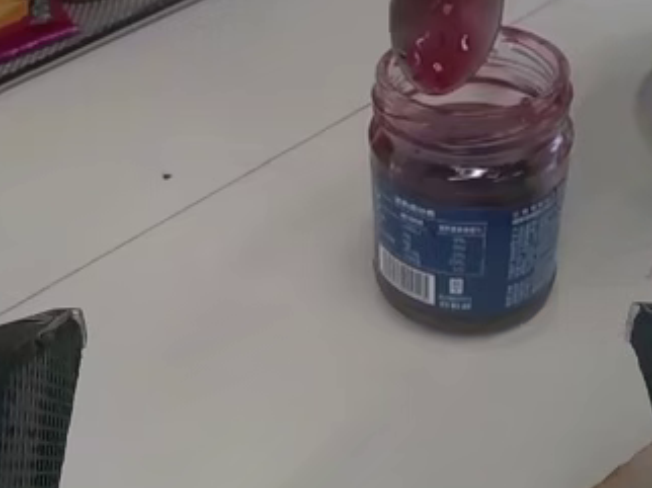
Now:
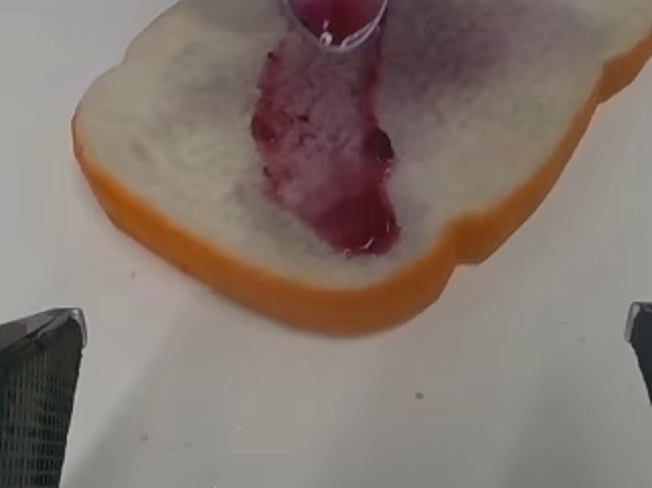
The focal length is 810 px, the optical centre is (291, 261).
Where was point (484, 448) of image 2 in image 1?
out of view
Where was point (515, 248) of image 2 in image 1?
out of view
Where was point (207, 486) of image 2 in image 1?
out of view
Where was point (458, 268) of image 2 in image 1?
out of view
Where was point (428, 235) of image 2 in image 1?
out of view
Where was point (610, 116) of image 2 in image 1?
out of view
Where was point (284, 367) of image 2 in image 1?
out of view
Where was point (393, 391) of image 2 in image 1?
out of view
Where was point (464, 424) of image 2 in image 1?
out of view
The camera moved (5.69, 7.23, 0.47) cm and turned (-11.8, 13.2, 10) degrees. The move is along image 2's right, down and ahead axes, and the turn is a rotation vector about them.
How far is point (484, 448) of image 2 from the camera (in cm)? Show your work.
In image 1: out of view, so can't triangulate
Estimated depth ≈ 14.2 cm
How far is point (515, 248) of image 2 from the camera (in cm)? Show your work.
In image 1: out of view, so can't triangulate
Estimated depth ≈ 16.9 cm
